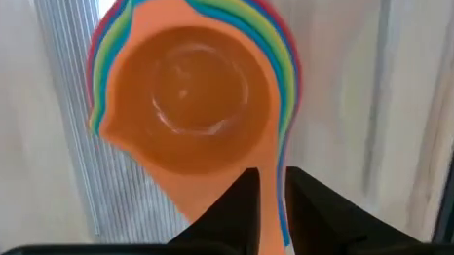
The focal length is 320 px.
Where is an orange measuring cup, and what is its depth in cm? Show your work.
Location: (191, 119)
Edge pixels: (162, 188), (273, 73)
Size in pixels = sqrt((273 - 162)**2 + (188 - 73)**2) = 160 px
Real size ~ 6.3 cm
Depth = focal length * real size / size in pixels = 320 * 6.3 / 160 = 12.6 cm
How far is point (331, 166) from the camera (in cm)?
20.7
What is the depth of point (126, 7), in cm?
10.7
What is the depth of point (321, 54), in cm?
18.1
